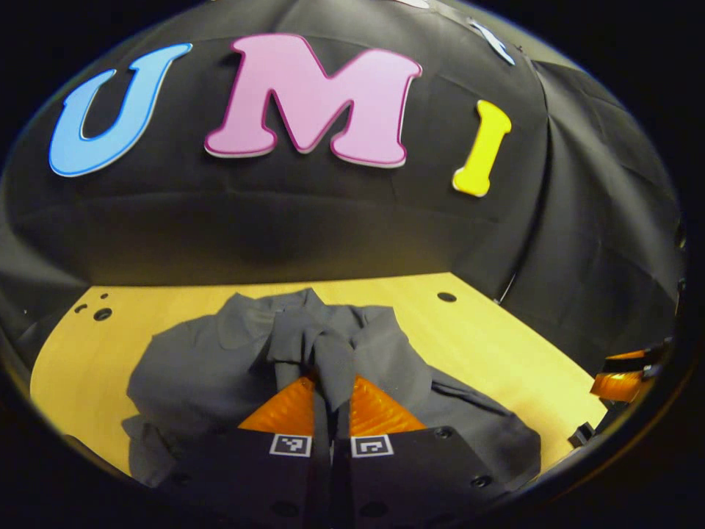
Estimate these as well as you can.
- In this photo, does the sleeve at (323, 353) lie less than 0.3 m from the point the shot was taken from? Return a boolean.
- true
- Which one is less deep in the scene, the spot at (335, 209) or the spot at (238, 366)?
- the spot at (238, 366)
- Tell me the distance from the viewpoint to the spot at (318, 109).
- 0.31 m
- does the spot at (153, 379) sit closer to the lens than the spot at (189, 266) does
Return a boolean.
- true
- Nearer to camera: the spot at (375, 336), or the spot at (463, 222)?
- the spot at (375, 336)
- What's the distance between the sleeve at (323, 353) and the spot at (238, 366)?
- 0.24 m
